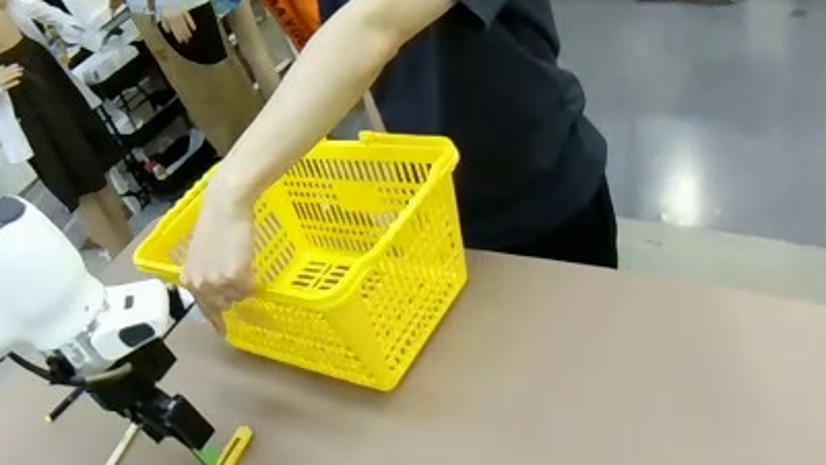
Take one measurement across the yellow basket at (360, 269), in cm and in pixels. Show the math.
Real size ≈ 28.5 cm
Edges: (326, 375), (388, 135)
Size in the image = sqrt((388 - 326)^2 + (375 - 135)^2) = 248 px
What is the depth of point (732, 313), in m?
0.713
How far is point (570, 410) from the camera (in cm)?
71.8
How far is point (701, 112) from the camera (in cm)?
248.1
